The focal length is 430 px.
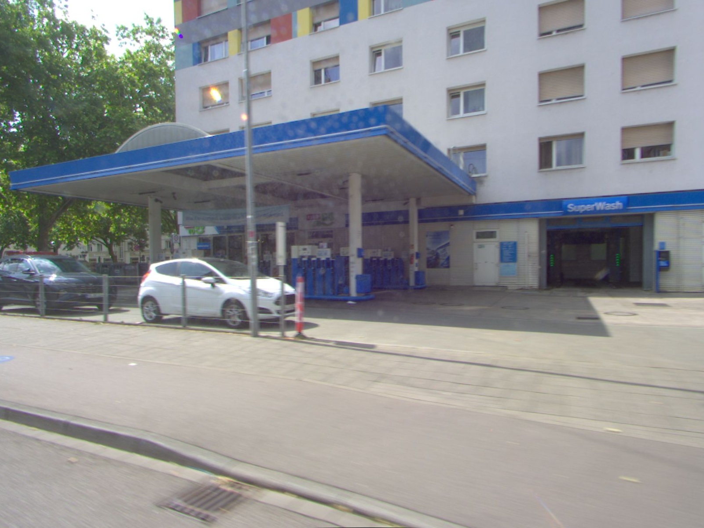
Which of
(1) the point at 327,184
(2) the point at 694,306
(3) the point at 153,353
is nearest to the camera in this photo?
(3) the point at 153,353

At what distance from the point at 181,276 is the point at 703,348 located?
9544 millimetres

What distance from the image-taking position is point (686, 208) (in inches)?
651

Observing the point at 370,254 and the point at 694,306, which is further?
the point at 370,254

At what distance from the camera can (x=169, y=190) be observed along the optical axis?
61.2 feet

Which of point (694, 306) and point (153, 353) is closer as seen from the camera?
point (153, 353)

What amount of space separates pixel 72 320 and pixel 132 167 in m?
5.99

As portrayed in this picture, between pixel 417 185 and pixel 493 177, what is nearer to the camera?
pixel 417 185

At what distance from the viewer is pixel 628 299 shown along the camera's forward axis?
15461mm

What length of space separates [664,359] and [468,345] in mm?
2732

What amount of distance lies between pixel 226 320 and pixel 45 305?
19.5 ft

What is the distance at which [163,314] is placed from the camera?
965cm

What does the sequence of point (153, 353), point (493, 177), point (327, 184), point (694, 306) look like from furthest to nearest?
point (493, 177)
point (327, 184)
point (694, 306)
point (153, 353)

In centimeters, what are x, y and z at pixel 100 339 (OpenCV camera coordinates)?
(-464, 135, 811)

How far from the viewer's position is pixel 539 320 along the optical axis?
35.7 feet

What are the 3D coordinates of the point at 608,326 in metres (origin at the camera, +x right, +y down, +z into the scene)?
(5.88, 1.38, 9.68)

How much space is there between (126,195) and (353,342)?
54.9ft

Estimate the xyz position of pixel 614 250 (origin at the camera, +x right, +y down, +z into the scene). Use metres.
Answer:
(14.99, -0.76, 24.14)

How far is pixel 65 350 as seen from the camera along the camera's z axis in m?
7.38

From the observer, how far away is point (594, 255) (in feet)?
88.3

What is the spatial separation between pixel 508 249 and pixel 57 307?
17059 millimetres

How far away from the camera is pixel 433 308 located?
13286 millimetres

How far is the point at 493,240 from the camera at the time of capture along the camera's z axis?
65.8 feet
